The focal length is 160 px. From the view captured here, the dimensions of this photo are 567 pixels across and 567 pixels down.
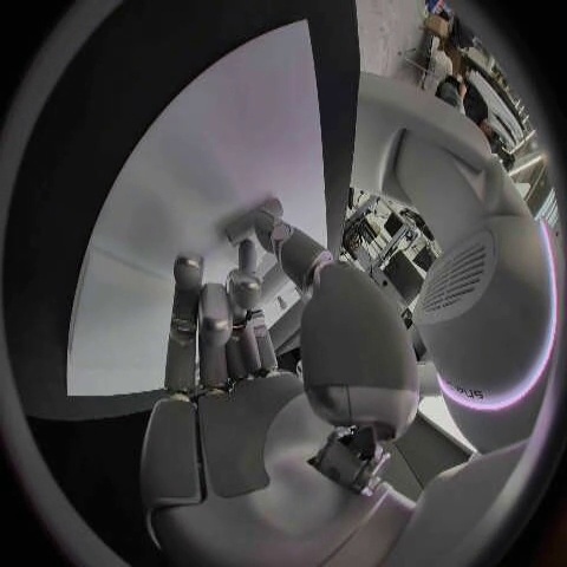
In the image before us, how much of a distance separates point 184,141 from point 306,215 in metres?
0.144

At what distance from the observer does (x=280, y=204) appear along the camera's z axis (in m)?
0.133

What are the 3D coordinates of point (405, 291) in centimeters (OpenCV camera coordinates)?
(99.1, 5.5, 101.7)

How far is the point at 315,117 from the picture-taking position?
0.101 m

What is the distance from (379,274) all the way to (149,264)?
1.370 metres

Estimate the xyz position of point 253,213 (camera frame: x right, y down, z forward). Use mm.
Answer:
(-22, -47, 129)

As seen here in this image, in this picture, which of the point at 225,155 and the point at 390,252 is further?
the point at 390,252

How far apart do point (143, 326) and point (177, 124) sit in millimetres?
144

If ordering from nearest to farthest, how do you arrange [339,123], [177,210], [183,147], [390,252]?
[183,147] < [177,210] < [339,123] < [390,252]

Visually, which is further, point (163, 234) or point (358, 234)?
point (358, 234)

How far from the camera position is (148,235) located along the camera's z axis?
8.3 cm

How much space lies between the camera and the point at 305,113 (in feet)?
0.309

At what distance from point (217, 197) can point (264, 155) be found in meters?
0.042

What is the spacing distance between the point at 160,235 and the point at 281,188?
0.339 feet

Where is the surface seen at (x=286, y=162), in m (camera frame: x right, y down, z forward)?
(0.006, -0.079, 0.117)

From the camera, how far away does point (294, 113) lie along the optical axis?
0.090 meters

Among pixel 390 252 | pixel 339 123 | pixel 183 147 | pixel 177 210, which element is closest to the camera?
pixel 183 147

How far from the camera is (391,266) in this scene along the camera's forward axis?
112.1cm

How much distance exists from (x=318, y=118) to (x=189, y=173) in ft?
0.346

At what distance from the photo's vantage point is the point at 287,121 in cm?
9.2

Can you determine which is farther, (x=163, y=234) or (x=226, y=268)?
(x=226, y=268)

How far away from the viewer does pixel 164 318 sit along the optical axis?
0.444 ft

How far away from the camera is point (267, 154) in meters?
0.102
